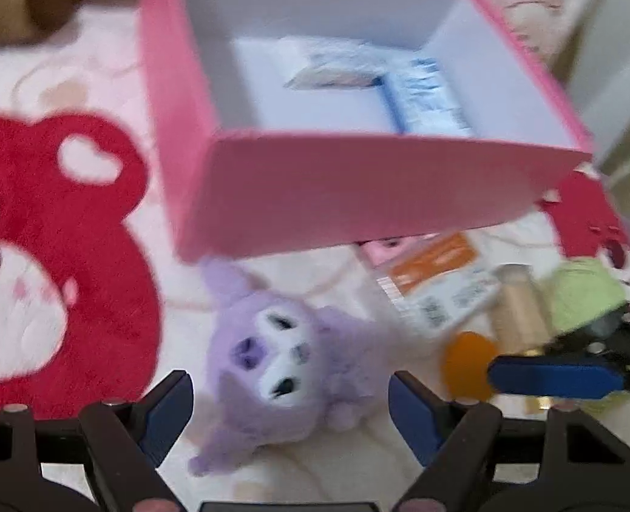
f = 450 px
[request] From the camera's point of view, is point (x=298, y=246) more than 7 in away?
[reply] Yes
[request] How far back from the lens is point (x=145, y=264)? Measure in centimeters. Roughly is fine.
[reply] 23 cm
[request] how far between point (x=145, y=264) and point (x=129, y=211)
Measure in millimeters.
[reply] 35 mm
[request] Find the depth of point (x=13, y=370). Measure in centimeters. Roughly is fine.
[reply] 17 cm
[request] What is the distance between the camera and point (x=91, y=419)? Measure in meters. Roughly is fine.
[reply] 0.08 m
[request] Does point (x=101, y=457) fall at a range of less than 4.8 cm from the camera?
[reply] No
